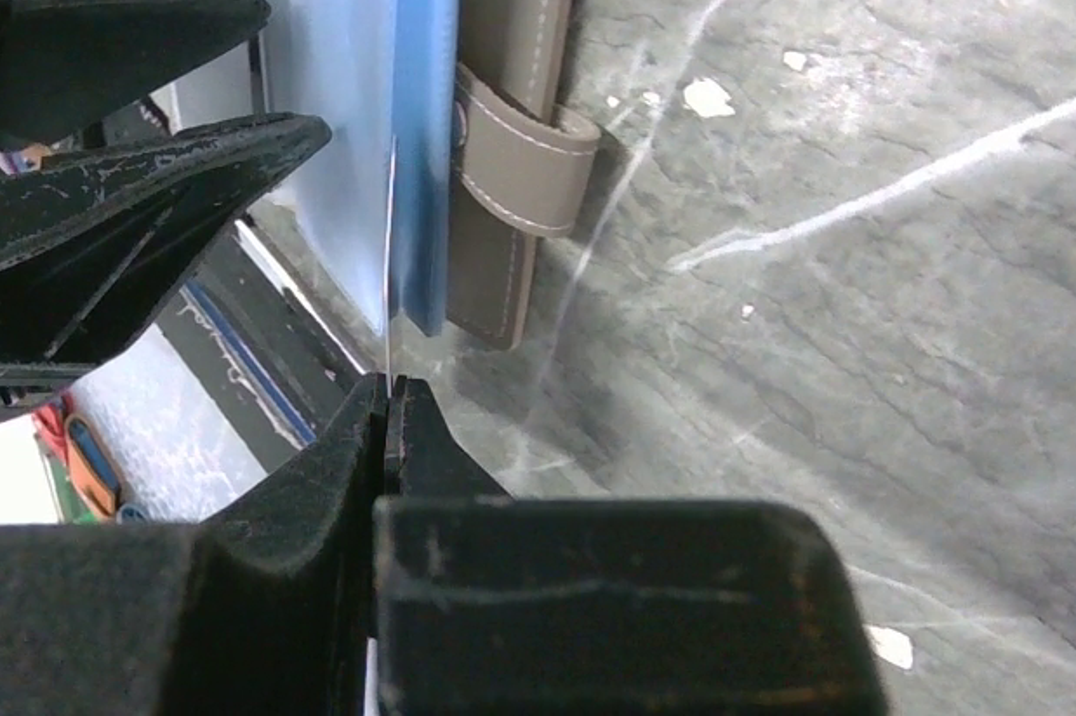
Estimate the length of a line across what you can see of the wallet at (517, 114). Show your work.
Actual span ≈ 2.5 cm
Endpoints: (456, 112), (581, 117)
Span in pixels = sqrt((581 - 456)^2 + (117 - 112)^2) = 125 px
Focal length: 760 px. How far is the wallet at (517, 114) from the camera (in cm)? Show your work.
Distance = focal length * actual span / span in pixels = 760 * 2.5 / 125 = 15.2 cm
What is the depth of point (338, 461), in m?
0.096
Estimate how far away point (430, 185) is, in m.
0.159
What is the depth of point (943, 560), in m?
0.125
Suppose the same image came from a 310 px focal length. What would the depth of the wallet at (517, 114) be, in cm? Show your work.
Distance = focal length * actual span / span in pixels = 310 * 2.5 / 125 = 6.2 cm
